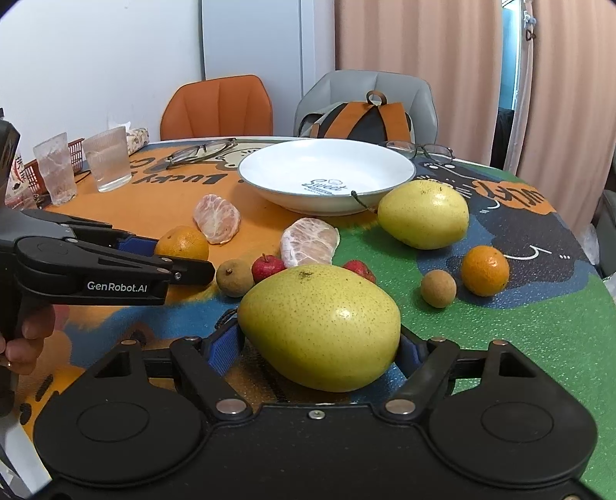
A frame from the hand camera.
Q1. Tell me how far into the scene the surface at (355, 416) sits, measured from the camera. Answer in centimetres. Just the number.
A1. 5.5

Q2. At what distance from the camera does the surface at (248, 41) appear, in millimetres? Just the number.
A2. 984

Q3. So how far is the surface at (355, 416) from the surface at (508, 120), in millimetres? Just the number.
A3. 1819

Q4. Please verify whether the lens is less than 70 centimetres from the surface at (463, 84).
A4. No.

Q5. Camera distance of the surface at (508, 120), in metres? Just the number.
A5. 1.236

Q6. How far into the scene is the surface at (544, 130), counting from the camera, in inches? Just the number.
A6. 42.5

